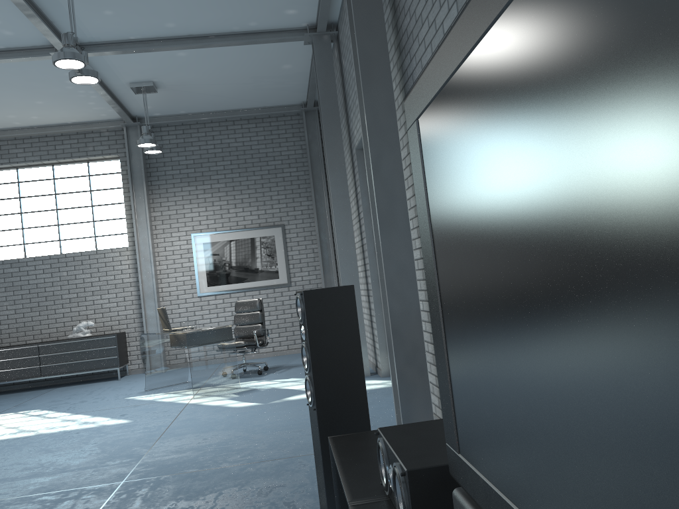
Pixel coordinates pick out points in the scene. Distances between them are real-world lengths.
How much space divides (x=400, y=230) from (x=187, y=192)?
6.45m

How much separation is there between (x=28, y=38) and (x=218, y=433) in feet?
15.3

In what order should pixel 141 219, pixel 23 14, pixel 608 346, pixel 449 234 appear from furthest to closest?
pixel 141 219, pixel 23 14, pixel 449 234, pixel 608 346

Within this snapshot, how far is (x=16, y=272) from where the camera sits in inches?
361

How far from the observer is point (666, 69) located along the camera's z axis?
1.35ft

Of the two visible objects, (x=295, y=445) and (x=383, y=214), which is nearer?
(x=383, y=214)

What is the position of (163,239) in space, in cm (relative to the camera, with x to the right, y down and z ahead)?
(-282, -24, 940)

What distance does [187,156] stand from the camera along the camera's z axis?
9.51 m

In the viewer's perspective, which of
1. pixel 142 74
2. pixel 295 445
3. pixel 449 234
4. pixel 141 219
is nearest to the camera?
pixel 449 234

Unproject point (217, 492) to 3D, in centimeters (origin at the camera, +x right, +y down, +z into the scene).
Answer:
(-67, 130, 322)

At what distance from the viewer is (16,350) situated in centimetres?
860

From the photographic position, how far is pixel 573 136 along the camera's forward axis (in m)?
0.55

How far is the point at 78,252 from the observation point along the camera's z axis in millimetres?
9412

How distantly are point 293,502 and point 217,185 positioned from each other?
23.7ft

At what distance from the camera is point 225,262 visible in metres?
9.46

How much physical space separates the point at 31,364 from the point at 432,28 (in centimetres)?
792

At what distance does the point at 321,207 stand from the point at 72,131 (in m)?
4.05

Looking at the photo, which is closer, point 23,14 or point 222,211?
point 23,14

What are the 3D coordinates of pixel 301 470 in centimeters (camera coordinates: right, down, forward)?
(-22, 126, 342)

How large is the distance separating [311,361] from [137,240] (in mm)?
7199

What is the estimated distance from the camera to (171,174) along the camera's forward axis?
9.47 metres

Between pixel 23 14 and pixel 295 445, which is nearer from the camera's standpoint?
pixel 295 445

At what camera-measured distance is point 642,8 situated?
428 mm
